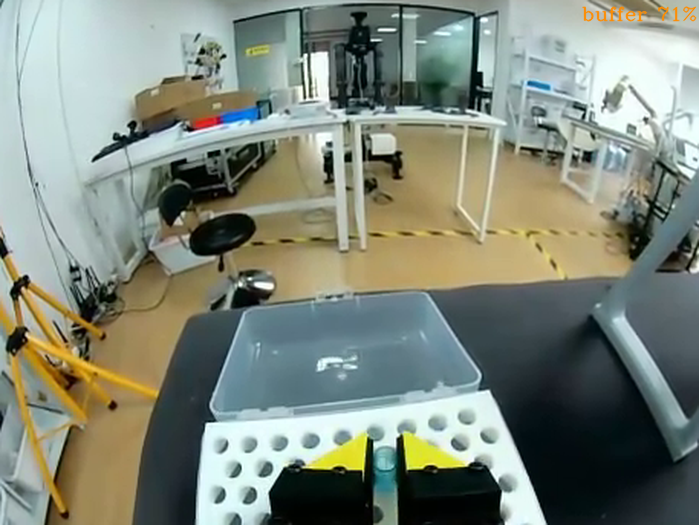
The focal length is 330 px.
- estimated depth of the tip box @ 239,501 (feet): 0.3
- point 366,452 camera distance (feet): 0.3
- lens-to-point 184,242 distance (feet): 5.5
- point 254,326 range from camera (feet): 0.7
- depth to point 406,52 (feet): 15.1
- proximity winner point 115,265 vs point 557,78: point 115,265
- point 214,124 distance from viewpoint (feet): 5.0
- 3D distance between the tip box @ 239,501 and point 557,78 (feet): 17.2
